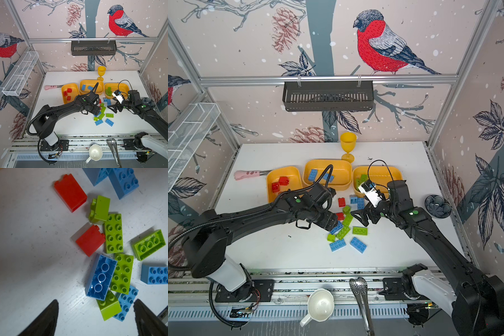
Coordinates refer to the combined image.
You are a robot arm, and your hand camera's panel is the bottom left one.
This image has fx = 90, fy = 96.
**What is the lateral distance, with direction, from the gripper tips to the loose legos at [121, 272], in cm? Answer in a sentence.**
Centering the tool tip on the loose legos at [121, 272] calls for a sideways translation of 4.7 cm right.

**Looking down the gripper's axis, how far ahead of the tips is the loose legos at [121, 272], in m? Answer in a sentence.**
Looking down the gripper's axis, the fingertips are behind the loose legos at [121, 272] by 0.068 m.

